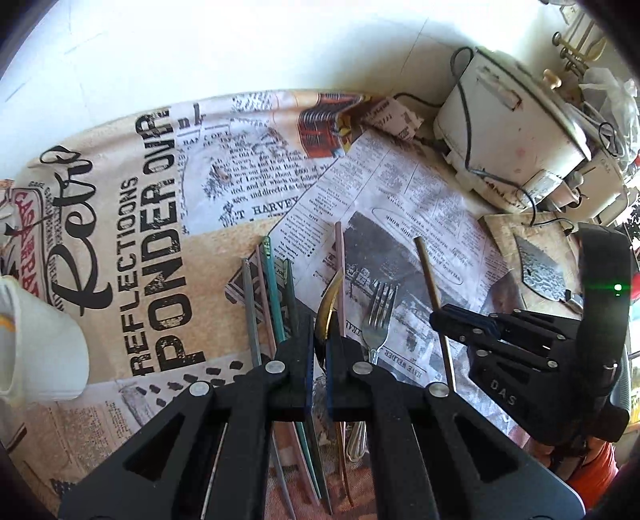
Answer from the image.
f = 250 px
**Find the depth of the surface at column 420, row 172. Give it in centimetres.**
Approximately 32.2 cm

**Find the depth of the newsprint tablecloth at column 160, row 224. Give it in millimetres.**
Approximately 200 mm

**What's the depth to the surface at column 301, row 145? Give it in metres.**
Approximately 0.286 m

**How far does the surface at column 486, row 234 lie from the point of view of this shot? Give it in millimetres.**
Approximately 291 mm

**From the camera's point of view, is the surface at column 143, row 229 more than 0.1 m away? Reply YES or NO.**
YES

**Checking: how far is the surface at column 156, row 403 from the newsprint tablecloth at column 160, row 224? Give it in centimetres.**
Approximately 16.2 cm

